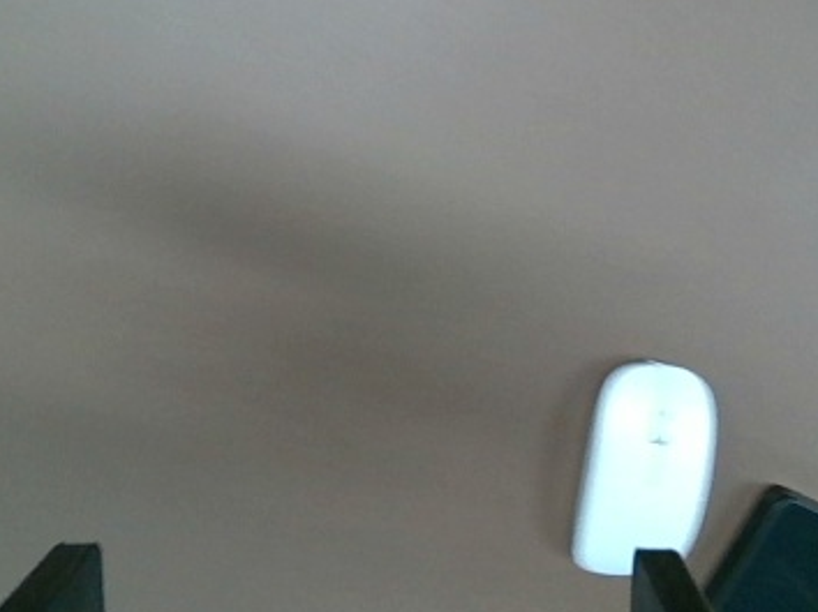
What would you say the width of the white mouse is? 6.3 cm
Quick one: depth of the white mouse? 43.1 cm
